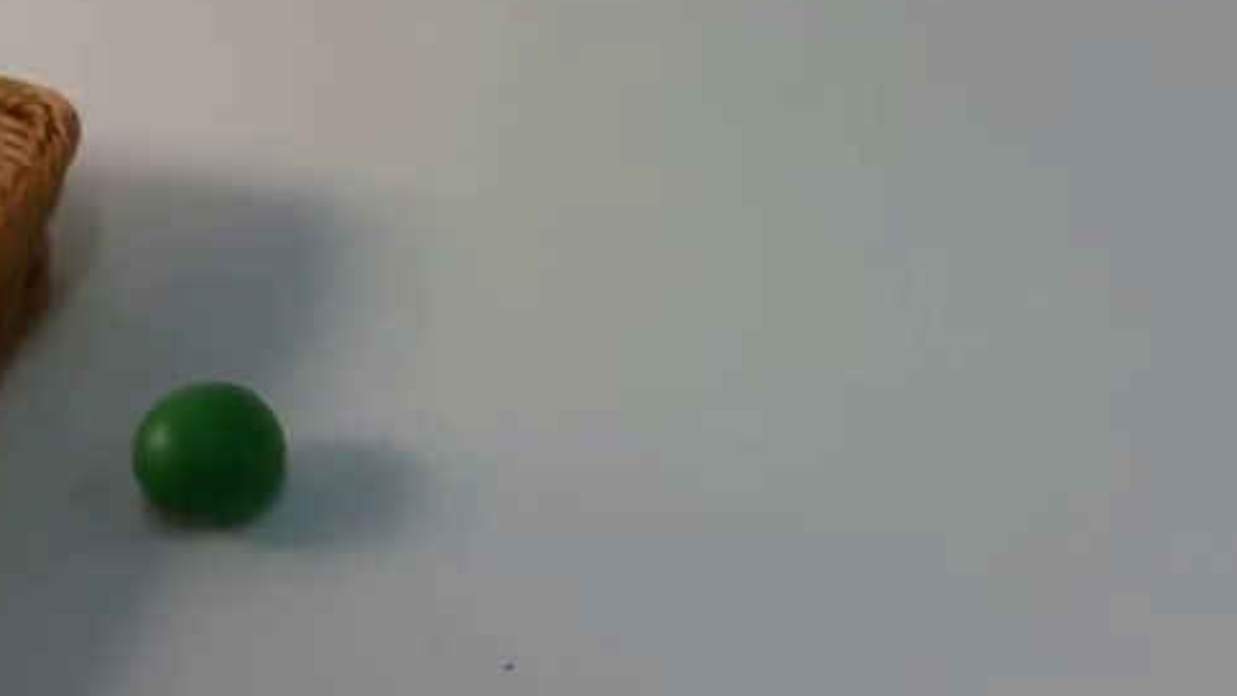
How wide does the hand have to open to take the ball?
It's about 1.7 in across.

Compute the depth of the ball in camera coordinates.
It's roughly 18.0 in from the lens.

